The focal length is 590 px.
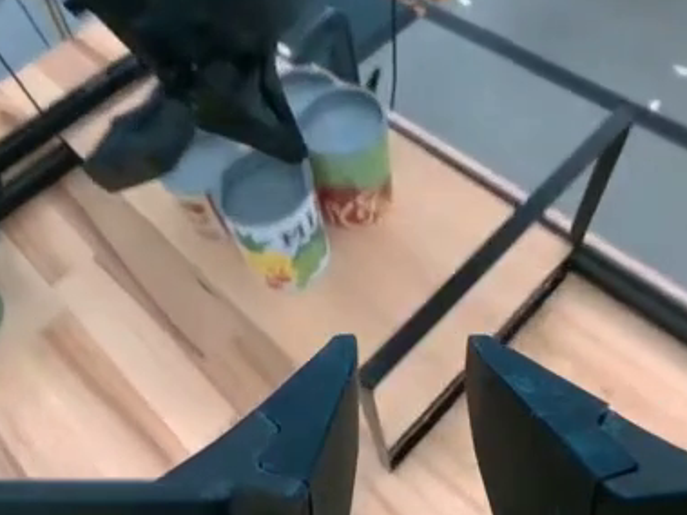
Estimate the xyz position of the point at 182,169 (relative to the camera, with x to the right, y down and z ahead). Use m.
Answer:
(-0.118, -0.064, 0.436)

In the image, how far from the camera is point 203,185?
422 mm

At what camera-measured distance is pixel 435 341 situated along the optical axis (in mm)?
395

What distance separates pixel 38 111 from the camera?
62.7cm

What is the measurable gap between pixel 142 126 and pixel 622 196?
147.9 cm

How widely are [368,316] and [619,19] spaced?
1.856 metres

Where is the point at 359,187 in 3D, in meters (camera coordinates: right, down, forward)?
(0.012, -0.048, 0.410)

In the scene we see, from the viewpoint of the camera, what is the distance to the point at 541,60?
1790mm

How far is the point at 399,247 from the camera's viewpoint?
43.8 cm

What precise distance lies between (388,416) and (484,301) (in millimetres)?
103

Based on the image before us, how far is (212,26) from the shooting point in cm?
28.0

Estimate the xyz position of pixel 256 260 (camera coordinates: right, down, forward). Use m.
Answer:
(-0.057, 0.002, 0.392)

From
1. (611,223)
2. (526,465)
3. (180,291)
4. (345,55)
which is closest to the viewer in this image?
(526,465)

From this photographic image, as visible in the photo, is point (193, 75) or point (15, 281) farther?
point (15, 281)

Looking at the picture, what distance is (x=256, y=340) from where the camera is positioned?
463 millimetres

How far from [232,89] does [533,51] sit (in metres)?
1.730

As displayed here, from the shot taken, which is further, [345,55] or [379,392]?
[345,55]

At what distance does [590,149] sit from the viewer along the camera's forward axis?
11.72 inches

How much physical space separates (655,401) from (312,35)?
44.1cm

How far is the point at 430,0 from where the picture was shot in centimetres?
200.3

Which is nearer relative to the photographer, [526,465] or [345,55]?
[526,465]

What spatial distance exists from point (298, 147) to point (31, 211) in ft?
1.091

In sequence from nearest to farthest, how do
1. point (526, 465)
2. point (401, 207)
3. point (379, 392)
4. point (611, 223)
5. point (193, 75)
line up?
point (526, 465)
point (193, 75)
point (379, 392)
point (401, 207)
point (611, 223)
